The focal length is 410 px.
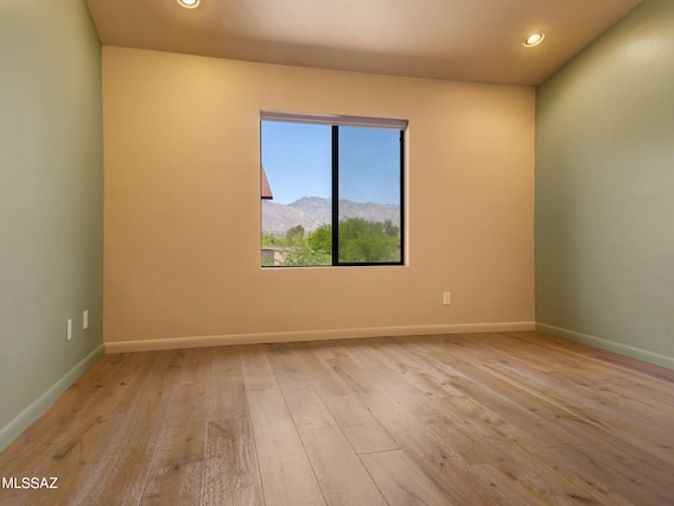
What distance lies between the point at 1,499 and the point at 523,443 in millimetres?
1813

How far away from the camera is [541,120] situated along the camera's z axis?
12.9 ft

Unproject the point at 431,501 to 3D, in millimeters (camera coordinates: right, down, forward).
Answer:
(286, 753, 1248)

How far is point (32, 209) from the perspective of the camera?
1879 millimetres

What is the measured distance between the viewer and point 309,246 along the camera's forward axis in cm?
372

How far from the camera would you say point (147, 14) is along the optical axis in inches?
111

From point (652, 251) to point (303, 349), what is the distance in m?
2.59

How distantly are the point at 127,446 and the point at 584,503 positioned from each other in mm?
1616

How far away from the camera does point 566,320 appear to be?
3.63m

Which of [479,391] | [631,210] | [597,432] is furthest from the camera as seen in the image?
[631,210]

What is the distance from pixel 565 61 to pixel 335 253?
8.60 feet

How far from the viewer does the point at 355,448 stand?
5.25 feet

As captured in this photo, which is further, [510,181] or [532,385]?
[510,181]

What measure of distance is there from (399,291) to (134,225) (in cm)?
226

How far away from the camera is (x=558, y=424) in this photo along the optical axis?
183cm

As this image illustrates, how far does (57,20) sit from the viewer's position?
86.0 inches

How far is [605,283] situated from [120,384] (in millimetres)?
3506

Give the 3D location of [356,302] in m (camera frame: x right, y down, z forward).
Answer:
(0.17, 0.43, 3.63)

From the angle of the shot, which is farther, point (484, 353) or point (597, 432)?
point (484, 353)

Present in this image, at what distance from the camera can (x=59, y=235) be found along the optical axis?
87.4 inches

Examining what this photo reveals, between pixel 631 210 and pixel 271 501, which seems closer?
pixel 271 501

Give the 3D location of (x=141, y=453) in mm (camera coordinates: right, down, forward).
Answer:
(-741, 759, 1556)

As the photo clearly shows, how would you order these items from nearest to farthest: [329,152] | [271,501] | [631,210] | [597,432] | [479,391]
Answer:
[271,501], [597,432], [479,391], [631,210], [329,152]
